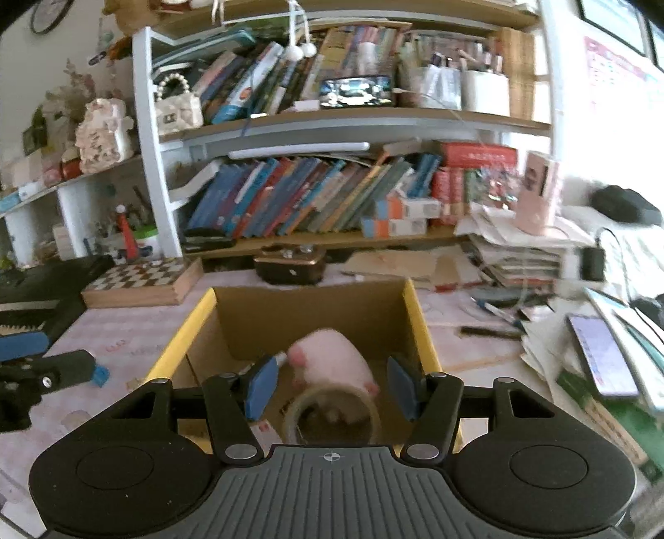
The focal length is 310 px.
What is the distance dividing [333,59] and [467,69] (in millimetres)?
296

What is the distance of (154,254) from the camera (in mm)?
735

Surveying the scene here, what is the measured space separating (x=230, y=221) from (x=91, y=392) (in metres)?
0.513

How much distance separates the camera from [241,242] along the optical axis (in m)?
0.735

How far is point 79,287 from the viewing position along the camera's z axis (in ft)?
1.857

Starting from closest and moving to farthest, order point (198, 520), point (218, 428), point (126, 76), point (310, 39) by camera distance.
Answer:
point (198, 520) → point (218, 428) → point (310, 39) → point (126, 76)

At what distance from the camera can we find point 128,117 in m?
0.533

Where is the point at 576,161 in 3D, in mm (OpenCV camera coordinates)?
(922, -475, 838)

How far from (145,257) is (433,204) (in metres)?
0.747

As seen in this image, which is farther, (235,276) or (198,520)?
(235,276)

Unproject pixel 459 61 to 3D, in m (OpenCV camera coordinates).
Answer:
(0.273, -0.490, 0.504)

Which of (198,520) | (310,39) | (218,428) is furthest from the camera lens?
(310,39)

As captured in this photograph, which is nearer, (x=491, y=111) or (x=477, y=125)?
(x=491, y=111)

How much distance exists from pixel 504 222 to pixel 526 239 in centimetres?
8.1

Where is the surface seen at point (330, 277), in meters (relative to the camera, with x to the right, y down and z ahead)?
(-0.006, -0.017, 0.620)

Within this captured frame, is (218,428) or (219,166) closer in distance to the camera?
(218,428)

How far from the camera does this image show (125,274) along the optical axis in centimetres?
60.9

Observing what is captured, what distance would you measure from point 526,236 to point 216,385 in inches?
24.00

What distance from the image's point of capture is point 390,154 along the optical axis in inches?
27.06

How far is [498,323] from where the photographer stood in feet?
1.428

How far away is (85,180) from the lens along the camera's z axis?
737 mm

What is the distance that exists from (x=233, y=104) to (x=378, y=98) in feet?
1.039

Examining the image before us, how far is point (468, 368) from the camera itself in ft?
1.200
